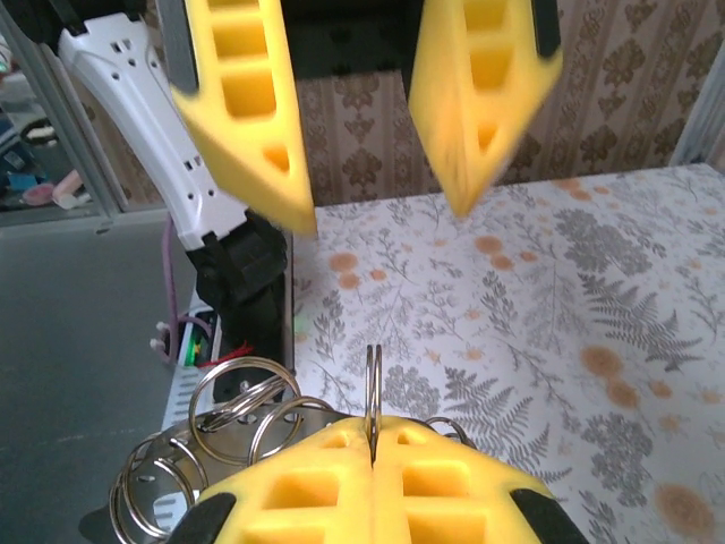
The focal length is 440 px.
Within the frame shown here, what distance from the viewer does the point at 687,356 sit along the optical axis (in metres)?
0.460

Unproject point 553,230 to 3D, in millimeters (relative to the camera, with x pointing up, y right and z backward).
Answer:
(59, 269, -633)

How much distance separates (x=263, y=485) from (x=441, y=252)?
55.9 centimetres

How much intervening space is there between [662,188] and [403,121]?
1.399 feet

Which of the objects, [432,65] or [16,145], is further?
[16,145]

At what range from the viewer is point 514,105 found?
0.099 meters

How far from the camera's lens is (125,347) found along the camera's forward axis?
511mm

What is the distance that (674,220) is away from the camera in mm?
636

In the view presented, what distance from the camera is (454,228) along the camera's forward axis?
0.648 meters

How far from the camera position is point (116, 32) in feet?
1.167

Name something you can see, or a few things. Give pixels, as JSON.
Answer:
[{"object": "thin keyring", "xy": [373, 384]}]

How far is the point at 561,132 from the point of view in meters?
0.761

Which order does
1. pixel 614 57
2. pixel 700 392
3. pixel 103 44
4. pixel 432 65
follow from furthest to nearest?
1. pixel 614 57
2. pixel 700 392
3. pixel 103 44
4. pixel 432 65

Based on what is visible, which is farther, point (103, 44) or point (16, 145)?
point (16, 145)

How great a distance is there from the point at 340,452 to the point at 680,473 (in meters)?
0.427

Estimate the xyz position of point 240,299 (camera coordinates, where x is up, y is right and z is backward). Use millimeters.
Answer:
(-27, -119, -421)

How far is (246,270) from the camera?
16.44 inches

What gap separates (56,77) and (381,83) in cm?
45.0
